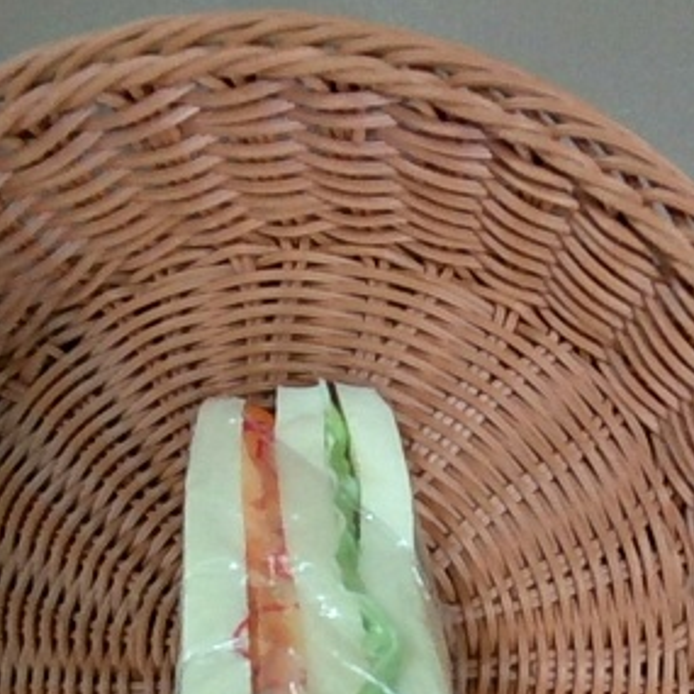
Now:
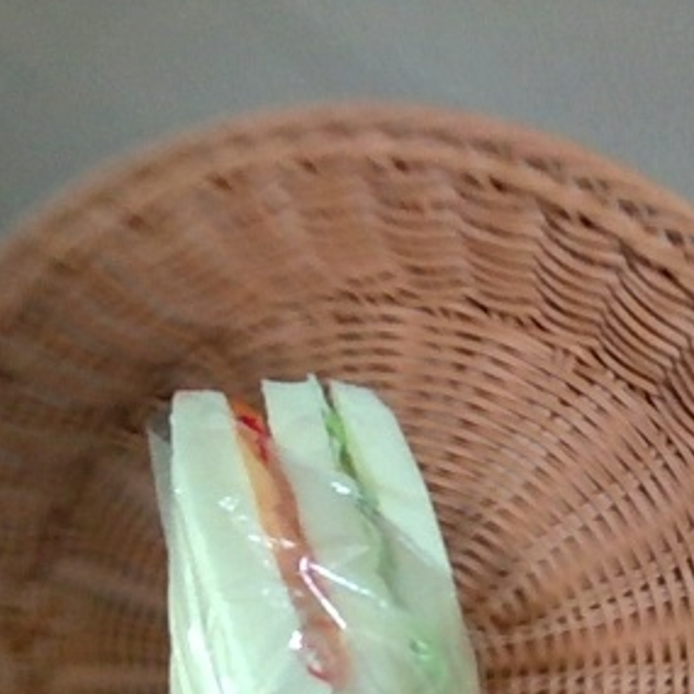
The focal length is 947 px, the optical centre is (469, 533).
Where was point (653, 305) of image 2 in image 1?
[606, 257]
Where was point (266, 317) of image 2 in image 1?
[178, 260]
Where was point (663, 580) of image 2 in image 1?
[606, 560]
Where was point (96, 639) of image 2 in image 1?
out of view
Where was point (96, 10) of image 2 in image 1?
out of view
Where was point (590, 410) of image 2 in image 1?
[532, 373]
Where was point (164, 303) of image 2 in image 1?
[59, 235]
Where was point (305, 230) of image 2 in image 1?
[222, 159]
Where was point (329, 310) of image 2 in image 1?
[249, 254]
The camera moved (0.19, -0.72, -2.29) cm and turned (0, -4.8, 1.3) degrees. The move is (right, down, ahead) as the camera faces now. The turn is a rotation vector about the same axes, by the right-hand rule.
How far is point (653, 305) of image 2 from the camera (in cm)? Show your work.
Match in image 1: (606, 257)
Lens distortion: small
With the camera's turn undone = (606, 257) rotated by (0, 4.8, -1.3) degrees = (682, 249)
Disparity in y = 249 - 305 = -56 px
Pixels from centre = 249 - 533 = -284 px
Depth = (focal length * move down - pixels from centre * move ahead) / disparity = (947 * (-0.72) - (-284) * (-2.29)) / (-56) = (-681.84 - 650.36) / (-56) = -1332.2 / (-56) = 23.8 cm
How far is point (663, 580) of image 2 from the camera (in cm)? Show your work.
Match in image 1: (606, 560)
Lens distortion: small
With the camera's turn undone = (606, 560) rotated by (0, 4.8, -1.3) degrees = (689, 556)
Disparity in x = 689 - 663 = 26 px
Pixels from centre = 689 - 469 = 220 px
Depth = (focal length * move right - pixels from centre * move ahead) / disparity = (947 * 0.19 - 220 * (-2.29)) / 26 = (179.93 - (-503.8)) / 26 = 683.73 / 26 = 26.3 cm
